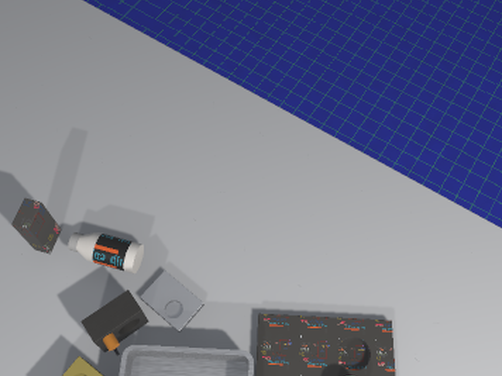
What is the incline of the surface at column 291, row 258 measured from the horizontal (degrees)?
Roughly 0°.

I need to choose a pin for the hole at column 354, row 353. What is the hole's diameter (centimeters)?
Roughly 4.9 centimeters.

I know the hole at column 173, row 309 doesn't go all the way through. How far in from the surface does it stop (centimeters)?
Roughly 0.8 centimeters.

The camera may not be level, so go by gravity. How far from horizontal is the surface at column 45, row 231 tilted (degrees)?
Roughly 90°.

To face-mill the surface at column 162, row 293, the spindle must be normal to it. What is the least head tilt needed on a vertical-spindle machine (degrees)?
Roughly 1°.

